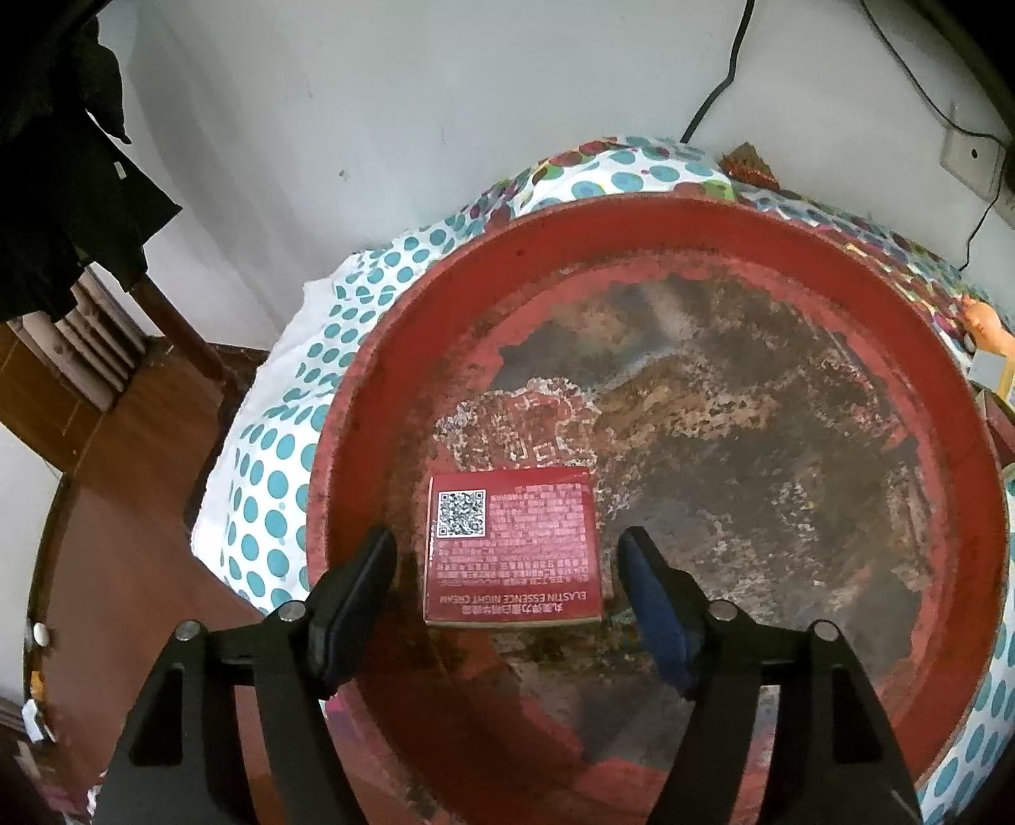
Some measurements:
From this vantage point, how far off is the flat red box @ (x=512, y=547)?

4 inches

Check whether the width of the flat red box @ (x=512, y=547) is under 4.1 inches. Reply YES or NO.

YES

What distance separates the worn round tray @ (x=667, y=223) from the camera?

8 inches

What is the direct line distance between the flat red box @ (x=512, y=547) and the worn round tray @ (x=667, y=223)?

8 inches

